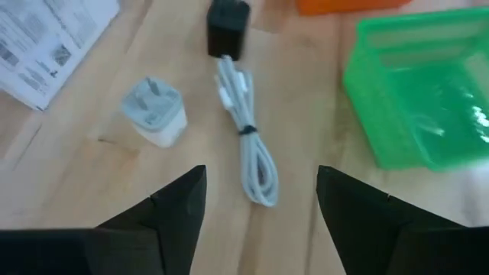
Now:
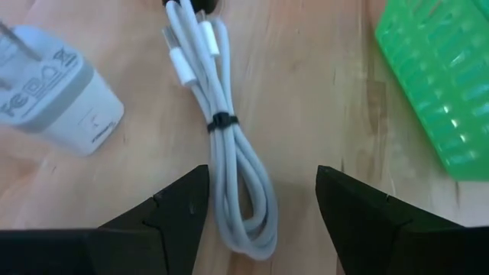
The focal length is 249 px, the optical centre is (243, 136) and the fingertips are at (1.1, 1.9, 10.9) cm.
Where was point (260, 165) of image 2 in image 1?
[269, 156]
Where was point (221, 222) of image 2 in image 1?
[246, 187]
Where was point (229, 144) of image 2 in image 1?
[251, 143]
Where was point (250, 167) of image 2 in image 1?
[263, 156]
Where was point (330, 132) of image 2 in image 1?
[311, 139]
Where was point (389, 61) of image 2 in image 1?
[350, 96]
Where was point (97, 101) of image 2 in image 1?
[178, 116]
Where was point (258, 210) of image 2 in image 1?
[267, 180]
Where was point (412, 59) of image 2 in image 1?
[364, 97]
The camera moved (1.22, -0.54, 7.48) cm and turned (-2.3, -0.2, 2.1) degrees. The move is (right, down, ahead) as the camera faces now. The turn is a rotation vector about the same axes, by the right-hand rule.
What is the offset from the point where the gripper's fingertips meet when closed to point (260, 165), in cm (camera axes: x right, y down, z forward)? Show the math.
Match in image 1: (269, 156)
Lens distortion: small
With the camera's turn undone = (269, 156) rotated by (2.3, 0.2, -2.1) degrees = (270, 145)
Disparity in y = 145 - 165 = -20 px
Pixels from centre = 145 - 136 = 9 px
Depth = (focal length * move down - pixels from centre * move ahead) / disparity = (249 * (-0.54) - 9 * 7.48) / (-20) = (-134.46 - 67.32) / (-20) = -201.78 / (-20) = 10.1 cm
Right of the camera = (x - centre x) * depth / focal length = (260 - 243) * 10.1 / 249 = 0.7 cm
Down from the camera = (y - centre y) * depth / focal length = (165 - 136) * 10.1 / 249 = 1.2 cm
Offset = (right, down, depth) - fingertips = (0.7, 1.2, 10.1) - (1.1, 1.9, 10.9) = (-0.4, -0.7, -0.8) cm
Between the fingers? yes
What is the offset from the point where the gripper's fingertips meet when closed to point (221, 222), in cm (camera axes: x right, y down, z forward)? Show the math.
Match in image 1: (246, 187)
Lens distortion: small
With the camera's turn undone = (246, 187) rotated by (2.3, 0.2, -2.1) degrees = (249, 177)
Disparity in y = 177 - 222 = -45 px
Pixels from centre = 177 - 136 = 41 px
Depth = (focal length * move down - pixels from centre * move ahead) / disparity = (249 * (-0.54) - 41 * 7.48) / (-45) = (-134.46 - 306.68) / (-45) = -441.14 / (-45) = 9.8 cm
Right of the camera = (x - centre x) * depth / focal length = (221 - 243) * 9.8 / 249 = -0.9 cm
Down from the camera = (y - centre y) * depth / focal length = (222 - 136) * 9.8 / 249 = 3.4 cm
Offset = (right, down, depth) - fingertips = (-0.9, 3.4, 9.8) - (1.1, 1.9, 10.9) = (-2.0, 1.5, -1.1) cm
Between the fingers? maybe
